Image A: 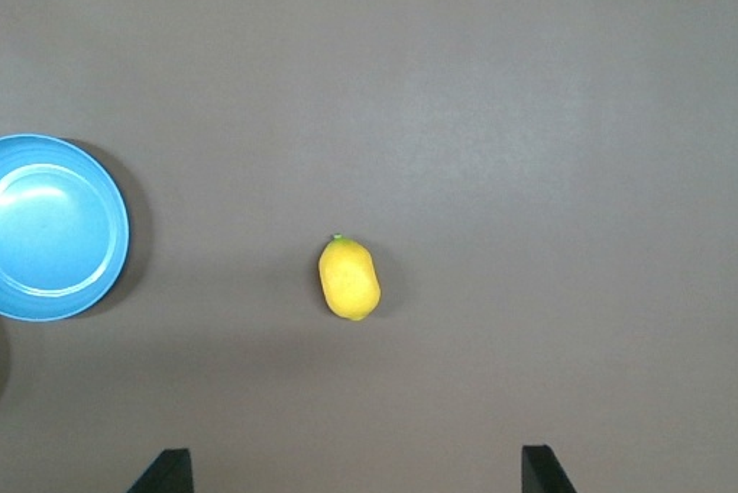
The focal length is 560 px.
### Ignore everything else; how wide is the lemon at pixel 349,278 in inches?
2.4 inches

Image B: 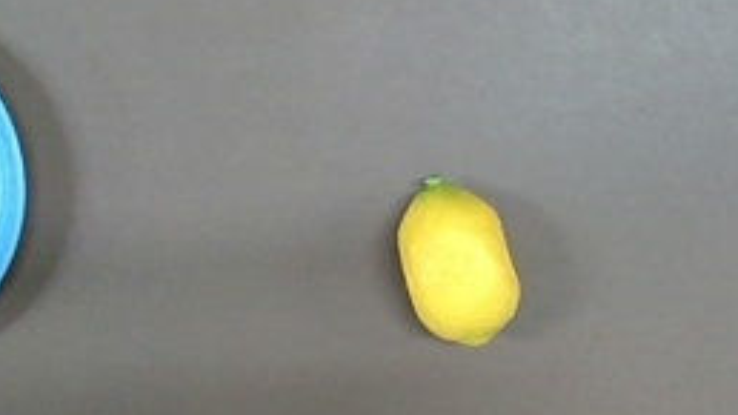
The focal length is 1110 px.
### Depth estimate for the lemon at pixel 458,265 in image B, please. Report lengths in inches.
22.3 inches

